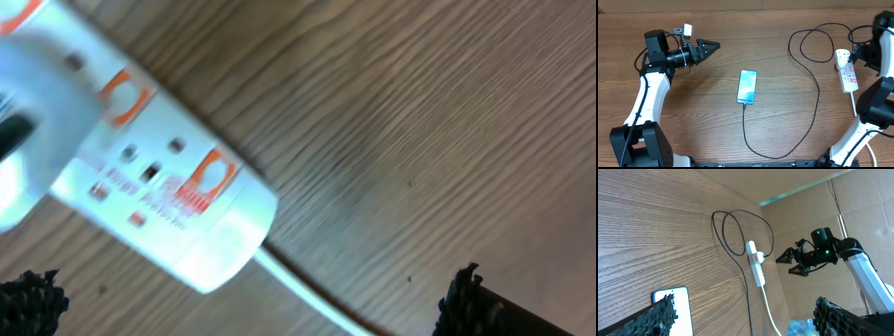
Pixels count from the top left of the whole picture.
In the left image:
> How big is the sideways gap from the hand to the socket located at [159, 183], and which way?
left 1.7 in
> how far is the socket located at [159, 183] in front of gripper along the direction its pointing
approx. 3.5 in
